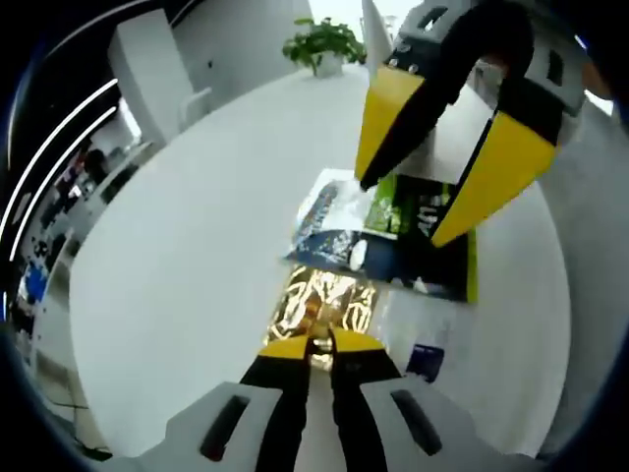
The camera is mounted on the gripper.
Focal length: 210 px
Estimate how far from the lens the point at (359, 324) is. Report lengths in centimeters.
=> 12.2 cm
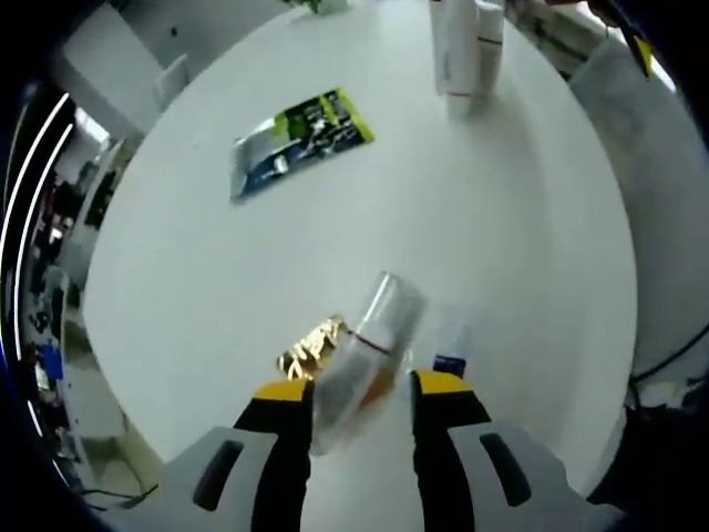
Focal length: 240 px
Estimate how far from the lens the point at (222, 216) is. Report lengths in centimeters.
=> 21.7 cm
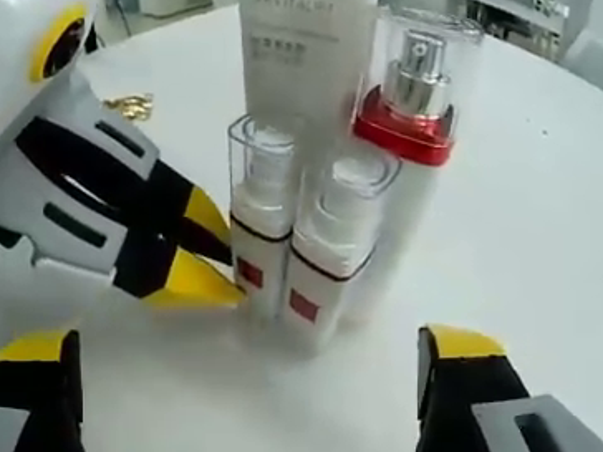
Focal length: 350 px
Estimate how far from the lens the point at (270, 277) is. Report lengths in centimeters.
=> 15.3 cm
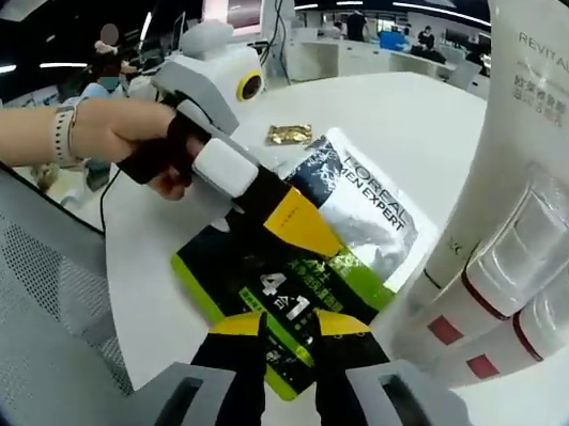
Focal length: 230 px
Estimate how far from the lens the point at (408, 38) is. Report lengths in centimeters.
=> 166.1 cm
